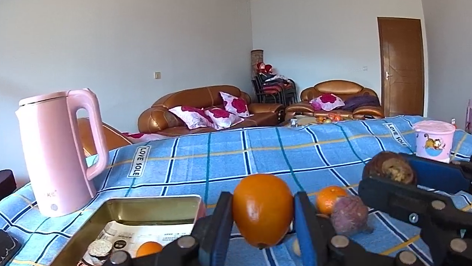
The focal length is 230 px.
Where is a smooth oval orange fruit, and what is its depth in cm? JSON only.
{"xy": [263, 209], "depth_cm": 10.5}
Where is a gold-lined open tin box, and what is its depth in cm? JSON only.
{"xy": [121, 219], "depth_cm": 27.2}
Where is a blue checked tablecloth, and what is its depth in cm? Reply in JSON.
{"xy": [232, 154], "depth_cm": 46.2}
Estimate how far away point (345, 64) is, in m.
3.92
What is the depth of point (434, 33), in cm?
282.4
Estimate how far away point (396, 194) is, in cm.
10.0
